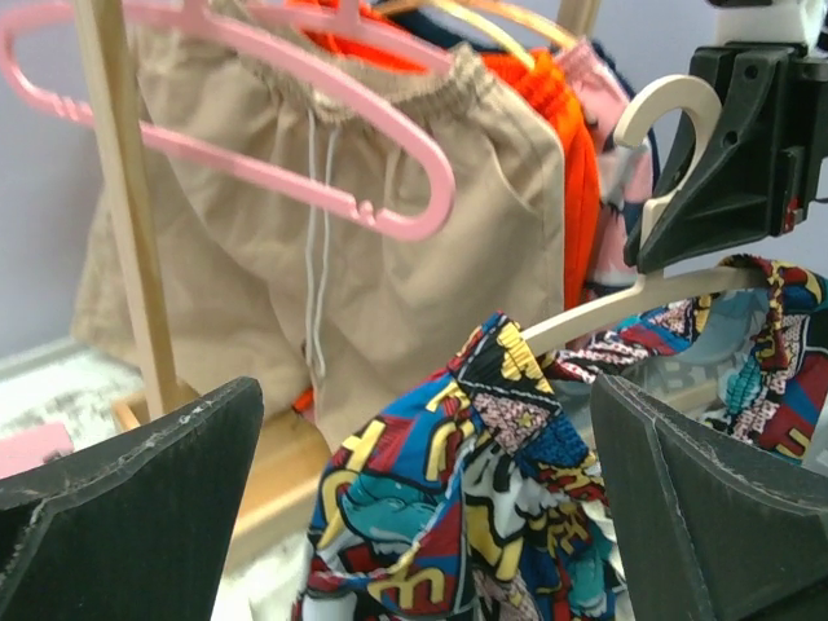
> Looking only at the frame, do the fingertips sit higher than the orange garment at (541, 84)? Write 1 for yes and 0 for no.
0
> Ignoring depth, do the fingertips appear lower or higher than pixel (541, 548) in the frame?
higher
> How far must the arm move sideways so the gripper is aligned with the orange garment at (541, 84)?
right 84mm
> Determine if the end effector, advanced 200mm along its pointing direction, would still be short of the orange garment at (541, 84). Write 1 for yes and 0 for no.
1
